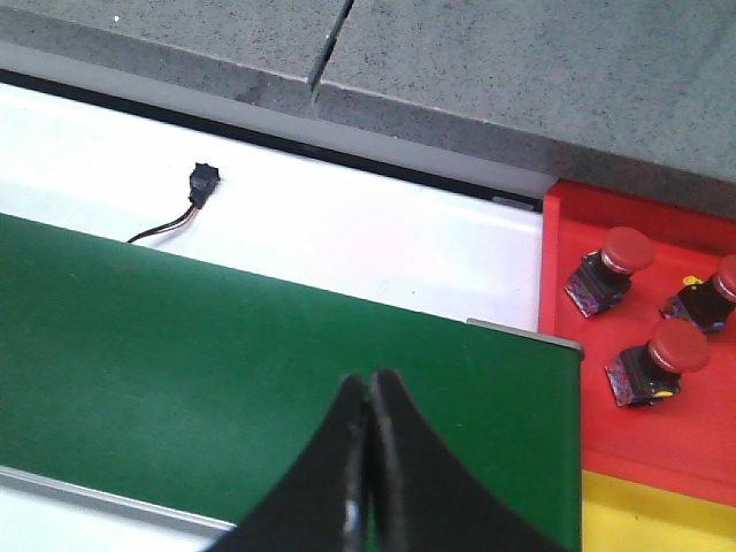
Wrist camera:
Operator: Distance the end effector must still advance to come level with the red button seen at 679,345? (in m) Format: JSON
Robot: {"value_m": 0.224}
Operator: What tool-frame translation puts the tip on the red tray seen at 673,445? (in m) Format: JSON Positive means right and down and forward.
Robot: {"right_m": 0.219, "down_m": 0.194, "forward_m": 0.234}
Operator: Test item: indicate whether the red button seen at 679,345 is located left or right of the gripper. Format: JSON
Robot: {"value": "right"}
